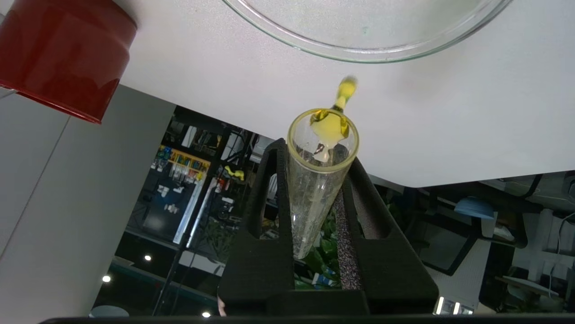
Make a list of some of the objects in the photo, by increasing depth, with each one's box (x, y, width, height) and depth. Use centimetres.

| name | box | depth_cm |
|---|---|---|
| clear glass dish | [224, 0, 288, 63] | 11.0 |
| red cup | [0, 0, 137, 124] | 20.3 |

